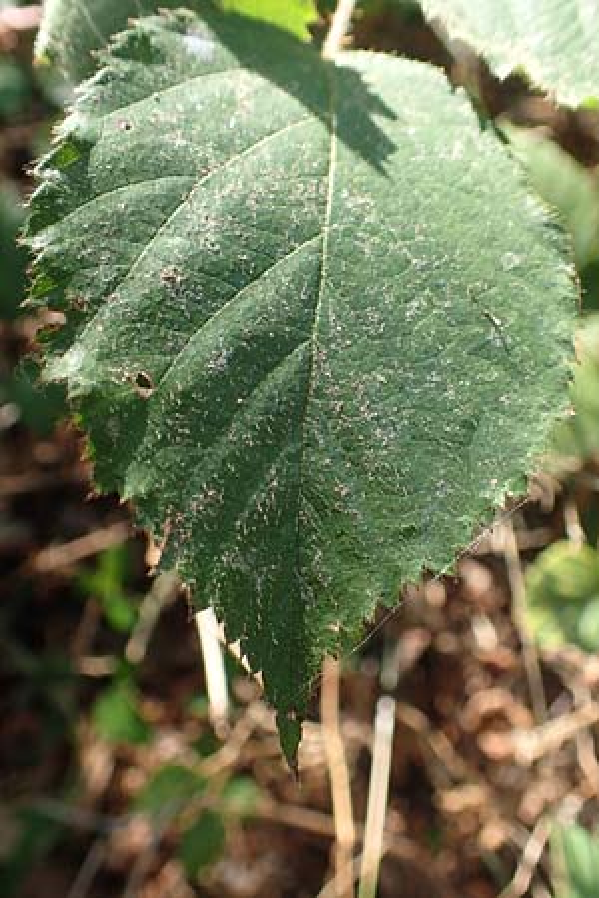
### What depth would a depth sensor at the camera report for the green leaf at (x=300, y=320) in m? Digits only.
0.256

### What depth would a depth sensor at the camera report for point (x=284, y=342) in m? Digits only.
0.254

### What depth would a depth sensor at the camera report for the thin dry stick at (x=524, y=623) in m? Digits only.
0.366

### What depth would a depth sensor at the camera report for point (x=74, y=497) in m? Digits only.
0.404

### What depth would a depth sensor at the camera report for point (x=58, y=631) in m? Digits only.
0.395

